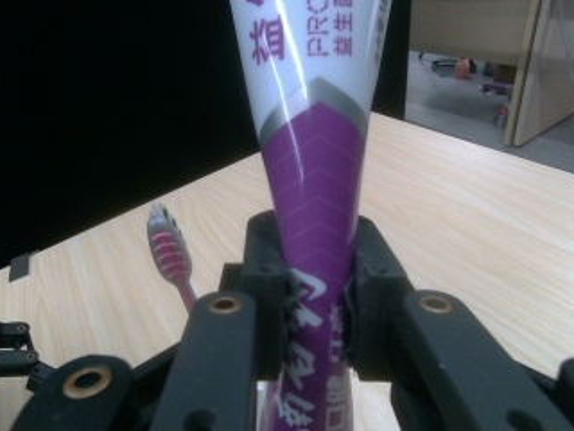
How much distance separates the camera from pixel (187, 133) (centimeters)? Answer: Roughly 72.2 centimetres.
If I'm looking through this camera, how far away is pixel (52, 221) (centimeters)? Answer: Roughly 67.9 centimetres.
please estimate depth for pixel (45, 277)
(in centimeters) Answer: Roughly 41.5 centimetres.
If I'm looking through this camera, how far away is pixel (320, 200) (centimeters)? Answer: Roughly 7.7 centimetres.
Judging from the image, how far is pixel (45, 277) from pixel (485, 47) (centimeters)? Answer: Roughly 181.6 centimetres.
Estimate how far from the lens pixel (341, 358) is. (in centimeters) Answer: Roughly 8.4 centimetres.
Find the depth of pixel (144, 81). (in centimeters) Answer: Roughly 65.3 centimetres.
